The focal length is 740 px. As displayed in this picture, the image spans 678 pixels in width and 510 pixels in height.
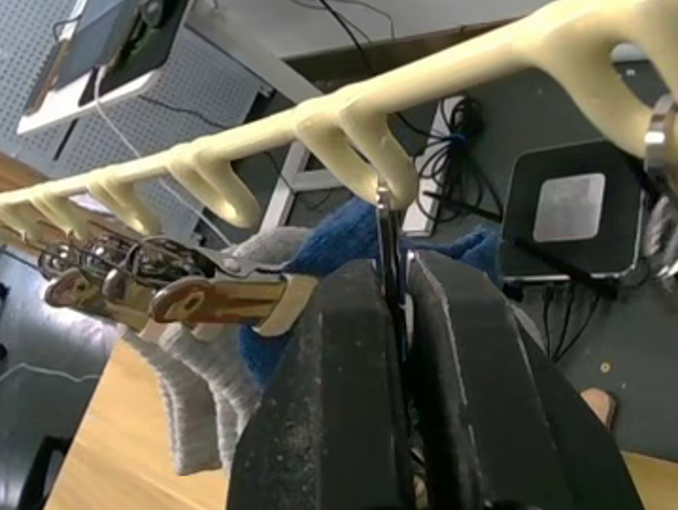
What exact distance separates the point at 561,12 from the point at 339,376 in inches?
1.69

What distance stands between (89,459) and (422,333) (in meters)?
0.588

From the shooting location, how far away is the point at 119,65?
3.491 feet

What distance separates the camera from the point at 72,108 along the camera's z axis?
1.152 metres

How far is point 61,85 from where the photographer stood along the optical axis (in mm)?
1253

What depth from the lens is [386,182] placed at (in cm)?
9.7

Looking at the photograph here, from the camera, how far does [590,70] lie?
7.6 centimetres

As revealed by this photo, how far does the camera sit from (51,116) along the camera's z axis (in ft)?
3.969

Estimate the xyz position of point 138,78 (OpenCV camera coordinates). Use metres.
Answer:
(-0.278, -0.245, 0.998)

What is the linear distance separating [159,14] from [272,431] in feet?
3.379

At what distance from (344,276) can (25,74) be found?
1675 mm

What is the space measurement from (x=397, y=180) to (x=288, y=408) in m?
0.040

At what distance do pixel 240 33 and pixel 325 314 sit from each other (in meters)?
1.126

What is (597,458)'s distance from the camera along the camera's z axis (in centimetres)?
6.6

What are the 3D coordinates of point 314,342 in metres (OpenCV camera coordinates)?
(-0.003, 0.009, 0.075)

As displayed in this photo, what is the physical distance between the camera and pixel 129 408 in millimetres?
596

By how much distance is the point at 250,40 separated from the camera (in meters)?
1.149

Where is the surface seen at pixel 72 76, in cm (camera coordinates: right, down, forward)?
(-45.6, -30.5, 122.7)
